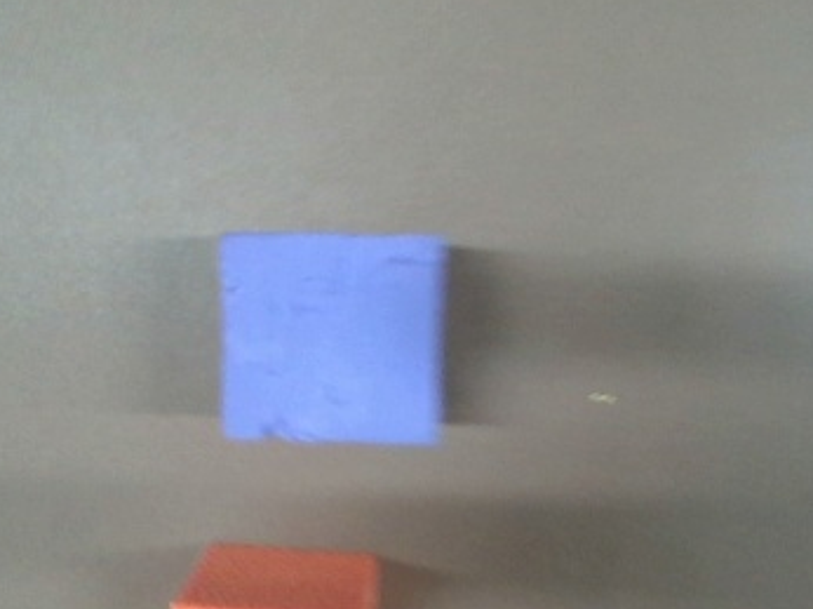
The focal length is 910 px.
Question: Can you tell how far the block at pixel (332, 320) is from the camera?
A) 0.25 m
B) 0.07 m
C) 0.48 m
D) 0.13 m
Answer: A) 0.25 m

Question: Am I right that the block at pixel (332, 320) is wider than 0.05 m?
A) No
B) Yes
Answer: B) Yes

